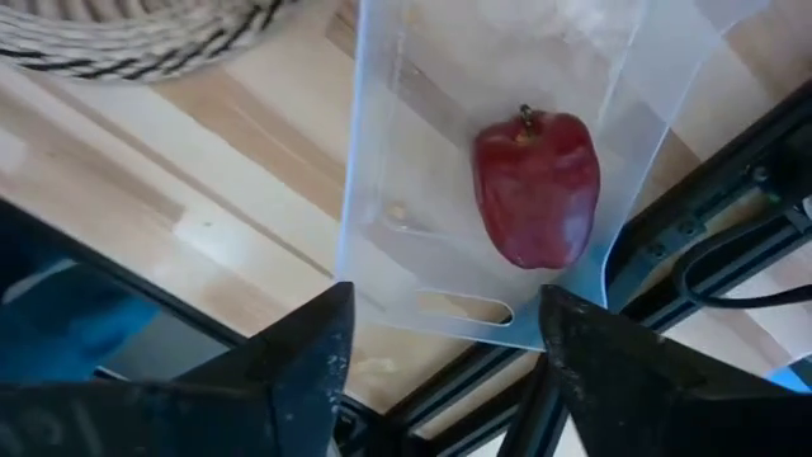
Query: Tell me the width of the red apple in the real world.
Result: About 2.5 inches
